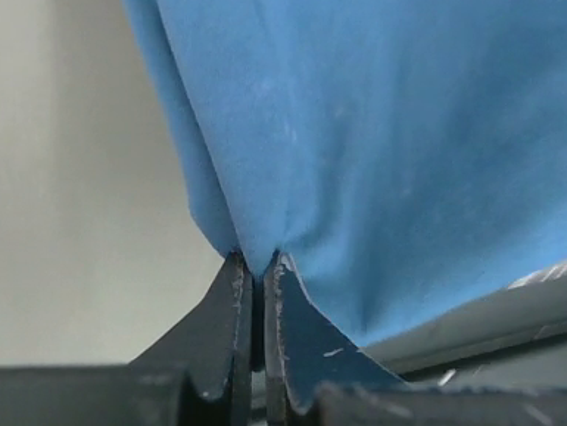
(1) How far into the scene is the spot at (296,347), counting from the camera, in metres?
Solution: 0.087 metres
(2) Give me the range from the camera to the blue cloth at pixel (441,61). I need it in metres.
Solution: 0.244 metres
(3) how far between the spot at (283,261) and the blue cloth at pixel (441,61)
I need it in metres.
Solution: 0.146 metres
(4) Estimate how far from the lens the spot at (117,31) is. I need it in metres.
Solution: 0.232 metres
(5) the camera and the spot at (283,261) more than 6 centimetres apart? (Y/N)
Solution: Y
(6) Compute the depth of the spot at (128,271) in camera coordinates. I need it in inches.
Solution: 9.8 inches
